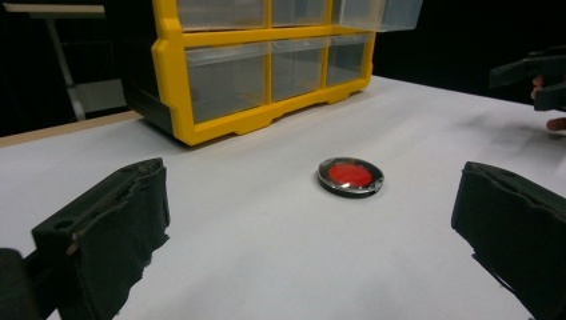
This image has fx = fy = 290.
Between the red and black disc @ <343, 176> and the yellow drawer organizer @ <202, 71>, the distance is 18.6 centimetres.
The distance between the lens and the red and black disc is 27.0 centimetres.
